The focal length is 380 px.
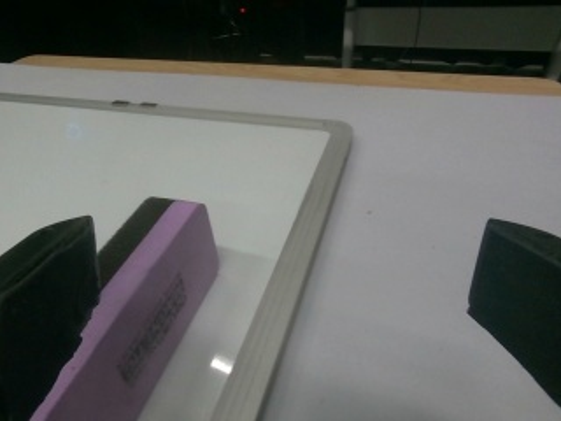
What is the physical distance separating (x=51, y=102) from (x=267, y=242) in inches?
12.81

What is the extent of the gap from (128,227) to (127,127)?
210 mm

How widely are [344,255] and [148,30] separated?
58.49 inches

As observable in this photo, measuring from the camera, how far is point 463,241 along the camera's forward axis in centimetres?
23.0

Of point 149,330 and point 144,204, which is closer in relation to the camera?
point 149,330

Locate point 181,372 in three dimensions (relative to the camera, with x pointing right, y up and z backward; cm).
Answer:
(-4.4, -7.2, -16.5)

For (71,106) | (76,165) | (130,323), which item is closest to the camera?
(130,323)

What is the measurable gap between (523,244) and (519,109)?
32.6 centimetres

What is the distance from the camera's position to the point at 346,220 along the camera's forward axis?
0.805 feet

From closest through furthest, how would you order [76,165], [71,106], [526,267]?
[526,267] → [76,165] → [71,106]

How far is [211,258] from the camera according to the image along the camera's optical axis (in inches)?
7.63

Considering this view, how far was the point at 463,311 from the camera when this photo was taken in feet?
0.636

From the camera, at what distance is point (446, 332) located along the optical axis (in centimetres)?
18.5

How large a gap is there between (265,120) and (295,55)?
182.9 centimetres

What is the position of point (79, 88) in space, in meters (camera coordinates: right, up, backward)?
(-0.247, 0.150, -0.446)

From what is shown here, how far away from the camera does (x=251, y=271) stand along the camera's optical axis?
20.8 centimetres

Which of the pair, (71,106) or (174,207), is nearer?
(174,207)

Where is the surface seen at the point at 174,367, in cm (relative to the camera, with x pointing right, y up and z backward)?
(-4.8, -7.0, -16.7)

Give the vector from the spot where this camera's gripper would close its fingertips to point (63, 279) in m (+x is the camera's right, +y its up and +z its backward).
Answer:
(-0.039, -0.007, 0.045)

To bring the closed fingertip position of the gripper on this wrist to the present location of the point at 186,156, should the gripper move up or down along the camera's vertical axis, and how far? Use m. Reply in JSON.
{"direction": "up", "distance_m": 0.049}

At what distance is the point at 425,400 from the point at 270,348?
66mm

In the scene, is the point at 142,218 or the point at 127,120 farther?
the point at 127,120

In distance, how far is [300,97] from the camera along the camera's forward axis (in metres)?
0.389

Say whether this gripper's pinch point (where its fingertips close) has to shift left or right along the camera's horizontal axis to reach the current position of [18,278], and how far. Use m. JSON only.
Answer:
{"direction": "left", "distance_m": 0.040}

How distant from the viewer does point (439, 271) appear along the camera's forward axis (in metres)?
0.214

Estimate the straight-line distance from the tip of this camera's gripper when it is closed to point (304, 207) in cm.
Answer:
13.3

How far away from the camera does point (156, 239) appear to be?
0.157 meters
